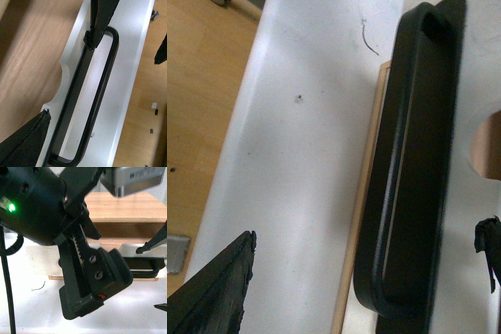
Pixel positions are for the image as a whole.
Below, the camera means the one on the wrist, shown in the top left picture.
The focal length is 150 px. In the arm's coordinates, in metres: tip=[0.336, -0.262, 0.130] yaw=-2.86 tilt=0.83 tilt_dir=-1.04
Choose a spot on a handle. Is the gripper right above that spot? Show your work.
Handle: pixel (99, 96)
Where the gripper would land: (122, 119)
Gap right in the image ≈ -0.014 m
Gap up in the image ≈ 0.019 m
Image right, in the arm's axes = (cos(yaw), sin(yaw)) = (cos(-2.86), sin(-2.86)) = (-0.961, -0.278)
Image up, in the arm's axes = (-sin(yaw), cos(yaw)) = (0.278, -0.961)
Move = gap right * image right + gap up * image up = -0.014 * (-0.961, -0.278) + 0.019 * (0.278, -0.961) = (0.019, -0.014) m
Goal = tip + move = (0.336, -0.262) + (0.019, -0.014) = (0.355, -0.276) m
Distance to move = sqrt(0.019^2 + (-0.014)^2) = 0.024 m
Lined up (within 0.02 m)? 0.024 >= 0.02, so no
